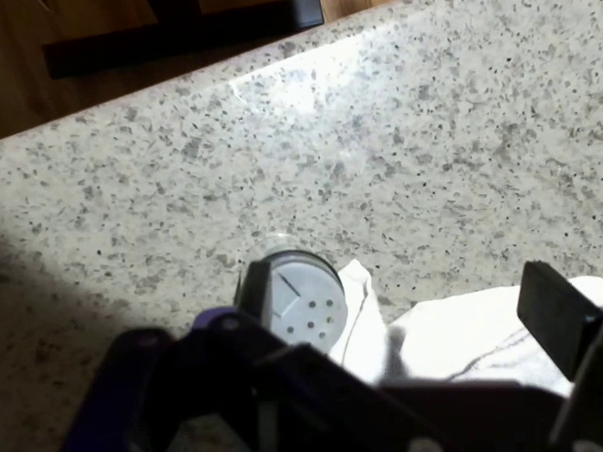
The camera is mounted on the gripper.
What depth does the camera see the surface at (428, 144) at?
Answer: 0.291 meters.
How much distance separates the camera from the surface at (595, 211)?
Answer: 0.310 meters.
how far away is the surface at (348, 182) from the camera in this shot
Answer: 0.286 meters.
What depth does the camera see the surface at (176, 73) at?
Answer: 1.011 meters.
